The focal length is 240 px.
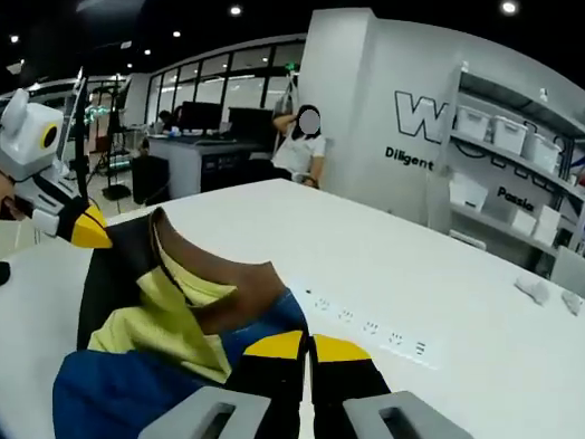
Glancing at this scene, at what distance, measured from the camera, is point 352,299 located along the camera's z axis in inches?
14.23

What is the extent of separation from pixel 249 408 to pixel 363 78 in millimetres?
2632

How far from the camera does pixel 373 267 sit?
46.3 centimetres

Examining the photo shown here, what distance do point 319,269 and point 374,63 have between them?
253.5 centimetres

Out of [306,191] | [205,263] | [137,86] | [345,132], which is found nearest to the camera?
[205,263]

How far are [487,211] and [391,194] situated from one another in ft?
3.515

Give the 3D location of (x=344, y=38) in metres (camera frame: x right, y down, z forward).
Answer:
(0.519, -1.922, 1.911)

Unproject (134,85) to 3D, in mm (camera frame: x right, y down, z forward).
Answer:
(-4163, -3513, 4392)

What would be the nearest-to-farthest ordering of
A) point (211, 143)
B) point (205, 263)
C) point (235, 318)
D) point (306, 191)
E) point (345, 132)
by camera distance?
point (235, 318), point (205, 263), point (306, 191), point (211, 143), point (345, 132)

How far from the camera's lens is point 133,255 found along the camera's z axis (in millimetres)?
186

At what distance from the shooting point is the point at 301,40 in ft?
8.941

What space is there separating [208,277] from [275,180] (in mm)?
892

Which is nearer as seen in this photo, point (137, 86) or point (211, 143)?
point (211, 143)

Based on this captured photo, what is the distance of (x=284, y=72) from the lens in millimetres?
3085

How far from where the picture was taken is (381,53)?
1.957 metres

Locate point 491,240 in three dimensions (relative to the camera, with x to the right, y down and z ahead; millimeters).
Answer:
(1917, 192, 1672)

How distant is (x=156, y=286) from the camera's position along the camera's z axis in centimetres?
17.1

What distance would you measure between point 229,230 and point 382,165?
7.112 ft

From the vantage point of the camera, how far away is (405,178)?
219.9 cm

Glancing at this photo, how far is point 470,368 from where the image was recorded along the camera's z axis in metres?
0.218

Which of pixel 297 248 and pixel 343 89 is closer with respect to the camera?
pixel 297 248

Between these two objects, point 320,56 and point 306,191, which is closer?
point 306,191

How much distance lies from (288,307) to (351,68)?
2504mm
